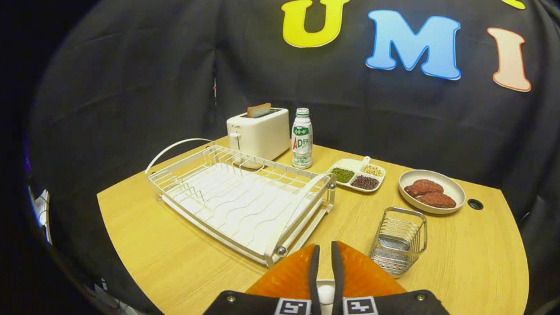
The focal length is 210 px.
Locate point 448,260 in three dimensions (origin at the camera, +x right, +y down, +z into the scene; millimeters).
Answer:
(292, 220, 232)

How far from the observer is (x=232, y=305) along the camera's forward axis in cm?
6.3

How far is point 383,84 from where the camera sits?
2.026 ft

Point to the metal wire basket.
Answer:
[399,238]

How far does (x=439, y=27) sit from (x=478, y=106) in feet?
1.17

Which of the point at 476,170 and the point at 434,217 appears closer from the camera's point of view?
the point at 434,217

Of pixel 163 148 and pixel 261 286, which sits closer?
pixel 261 286

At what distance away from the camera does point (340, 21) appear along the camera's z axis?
0.60 metres

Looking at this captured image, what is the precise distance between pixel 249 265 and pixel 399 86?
0.74 m

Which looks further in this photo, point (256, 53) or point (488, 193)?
point (256, 53)

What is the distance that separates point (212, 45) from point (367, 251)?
48.60 inches

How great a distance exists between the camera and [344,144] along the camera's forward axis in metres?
0.79

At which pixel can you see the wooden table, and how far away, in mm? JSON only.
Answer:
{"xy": [172, 262], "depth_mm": 313}

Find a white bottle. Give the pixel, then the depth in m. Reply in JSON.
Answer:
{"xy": [301, 147], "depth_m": 0.588}

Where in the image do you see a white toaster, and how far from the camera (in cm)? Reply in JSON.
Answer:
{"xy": [258, 132], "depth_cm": 57.5}

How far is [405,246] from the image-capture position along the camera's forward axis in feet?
0.89

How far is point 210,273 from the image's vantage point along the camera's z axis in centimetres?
29.3

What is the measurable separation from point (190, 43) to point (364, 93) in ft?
3.05

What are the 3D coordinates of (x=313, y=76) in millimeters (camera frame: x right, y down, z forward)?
(119, -372, 754)

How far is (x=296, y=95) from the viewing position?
83.0 cm

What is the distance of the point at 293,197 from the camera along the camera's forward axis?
0.48 m

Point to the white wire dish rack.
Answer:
[241, 199]

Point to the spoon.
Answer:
(325, 293)
